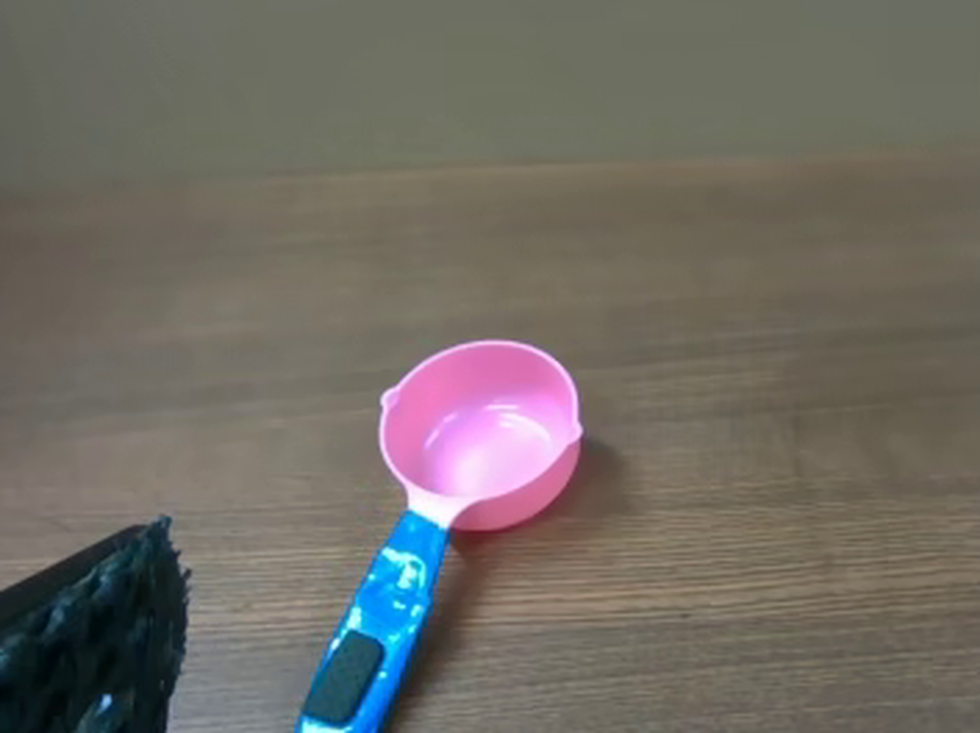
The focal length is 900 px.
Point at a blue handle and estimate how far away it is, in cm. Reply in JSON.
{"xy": [359, 676], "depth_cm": 26.1}
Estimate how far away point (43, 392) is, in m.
0.412
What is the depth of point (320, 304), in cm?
47.3
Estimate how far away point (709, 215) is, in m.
0.550
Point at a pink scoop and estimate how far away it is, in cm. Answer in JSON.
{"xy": [484, 428], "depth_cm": 35.8}
